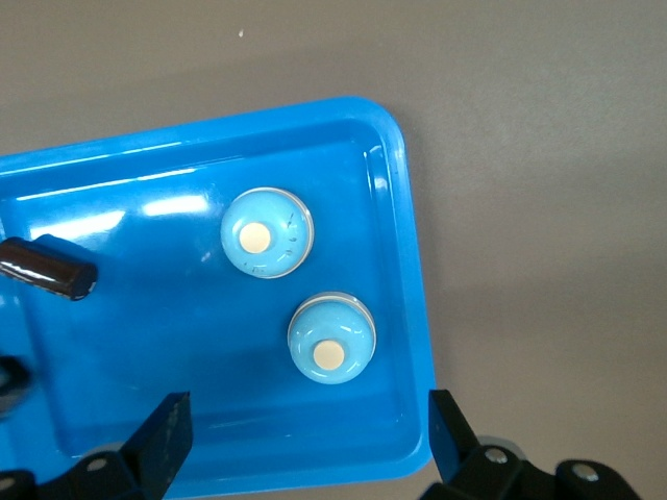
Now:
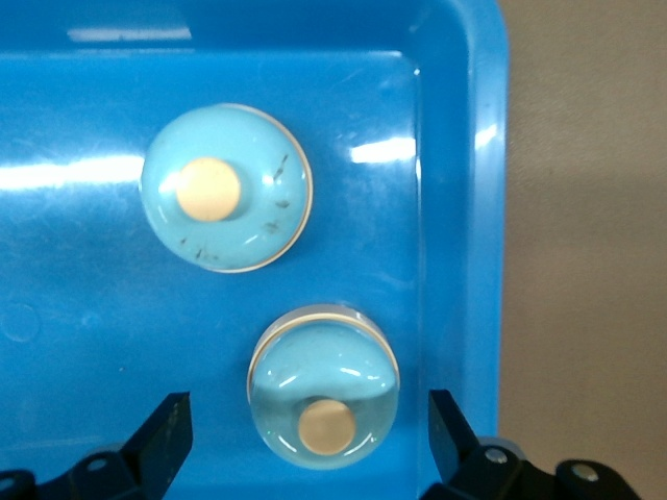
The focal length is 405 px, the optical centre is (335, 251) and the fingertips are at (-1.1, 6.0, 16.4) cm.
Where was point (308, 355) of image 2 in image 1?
[317, 319]
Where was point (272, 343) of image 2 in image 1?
[299, 314]
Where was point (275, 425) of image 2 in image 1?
[302, 356]
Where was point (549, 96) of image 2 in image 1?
[449, 152]
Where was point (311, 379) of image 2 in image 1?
[319, 331]
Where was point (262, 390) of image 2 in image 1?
[294, 339]
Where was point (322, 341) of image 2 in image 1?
[325, 311]
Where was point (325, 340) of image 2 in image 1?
[326, 310]
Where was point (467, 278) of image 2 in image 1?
[400, 266]
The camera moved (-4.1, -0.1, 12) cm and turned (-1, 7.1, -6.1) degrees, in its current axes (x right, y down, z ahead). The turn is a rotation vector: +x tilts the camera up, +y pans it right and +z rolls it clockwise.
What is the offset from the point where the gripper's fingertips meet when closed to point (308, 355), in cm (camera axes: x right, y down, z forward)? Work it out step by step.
Same point in image 1: (317, 319)
Lens distortion: small
Without the rotation = (317, 319) rotated by (1, -7.1, 6.1) degrees = (260, 308)
Shift in x = 260 - 308 = -48 px
Pixels from centre = 260 - 335 = -75 px
Depth = (focal length * move right - pixels from centre * move ahead) / shift = (405 * (-4.1) - (-75) * 12) / (-48) = (-1660.5 - (-900)) / (-48) = -760.5 / (-48) = 15.8 cm
Right of the camera = (x - centre x) * depth / focal length = (308 - 335) * 15.8 / 405 = -1.1 cm
Down from the camera = (y - centre y) * depth / focal length = (355 - 251) * 15.8 / 405 = 4.1 cm
Offset = (right, down, depth) - fingertips = (-1.1, 4.1, 15.8) - (-1.1, 6.0, 16.4) = (0.0, -1.9, -0.6) cm
Would the fingertips close on that exact spot? no
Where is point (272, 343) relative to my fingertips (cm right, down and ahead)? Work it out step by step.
Same point in image 1: (299, 314)
Lens distortion: small
Without the rotation = (299, 314) rotated by (1, -7.1, 6.1) degrees = (242, 301)
Shift in y = 301 - 343 = -42 px
Pixels from centre = 301 - 251 = 50 px
Depth = (focal length * move down - pixels from centre * move ahead) / shift = (405 * (-0.1) - 50 * 12) / (-42) = (-40.5 - 600) / (-42) = -640.5 / (-42) = 15.2 cm
Right of the camera = (x - centre x) * depth / focal length = (272 - 335) * 15.2 / 405 = -2.4 cm
Down from the camera = (y - centre y) * depth / focal length = (343 - 251) * 15.2 / 405 = 3.5 cm
Offset = (right, down, depth) - fingertips = (-2.4, 3.5, 15.2) - (-1.1, 6.0, 16.4) = (-1.3, -2.5, -1.2) cm
Would the fingertips close on that exact spot? no
